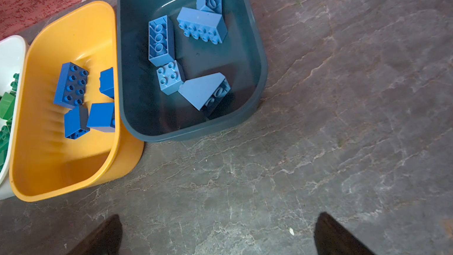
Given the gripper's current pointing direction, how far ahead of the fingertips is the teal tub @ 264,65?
121 millimetres
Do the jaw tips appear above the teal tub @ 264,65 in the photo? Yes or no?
no
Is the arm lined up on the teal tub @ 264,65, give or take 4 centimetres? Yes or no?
no
